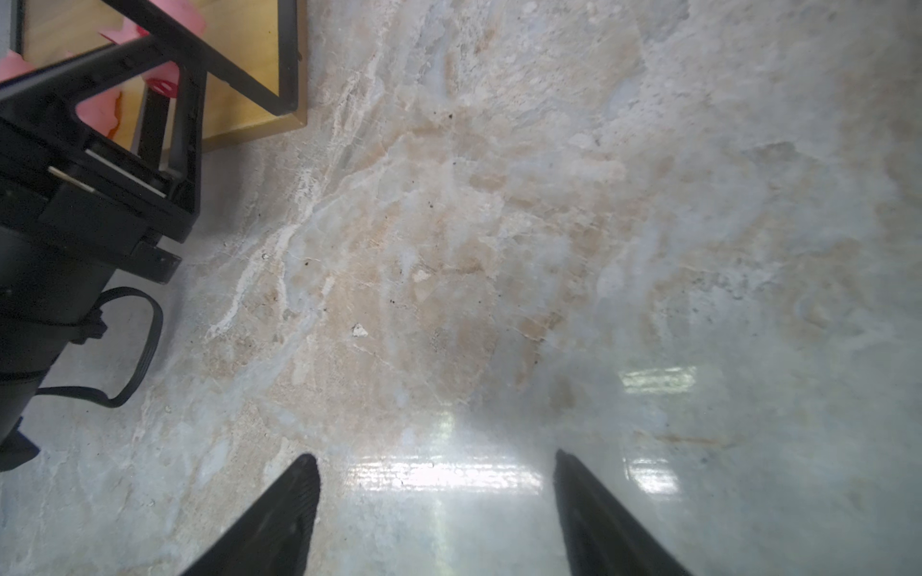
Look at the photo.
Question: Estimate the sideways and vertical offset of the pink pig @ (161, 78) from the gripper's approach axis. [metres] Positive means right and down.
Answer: (-0.140, -0.103)

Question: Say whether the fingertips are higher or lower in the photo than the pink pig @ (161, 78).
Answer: lower

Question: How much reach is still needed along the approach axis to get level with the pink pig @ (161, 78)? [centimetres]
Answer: 13.4

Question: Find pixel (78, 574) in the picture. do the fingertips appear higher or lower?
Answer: higher

